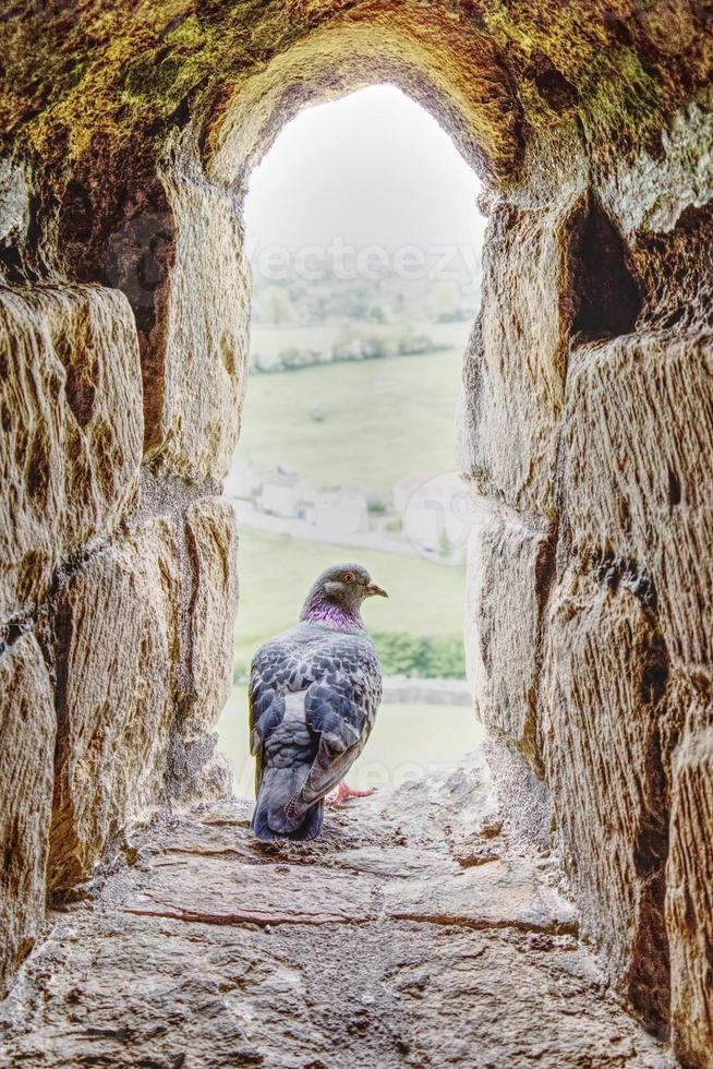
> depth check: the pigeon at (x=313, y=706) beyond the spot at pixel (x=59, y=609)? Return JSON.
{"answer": true}
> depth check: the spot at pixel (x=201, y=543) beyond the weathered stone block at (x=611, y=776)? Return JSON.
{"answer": true}
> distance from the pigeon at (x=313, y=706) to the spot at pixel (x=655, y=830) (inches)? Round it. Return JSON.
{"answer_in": 18}
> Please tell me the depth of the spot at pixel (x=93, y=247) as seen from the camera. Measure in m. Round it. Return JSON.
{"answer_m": 1.14}
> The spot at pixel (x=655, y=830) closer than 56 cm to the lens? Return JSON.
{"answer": false}
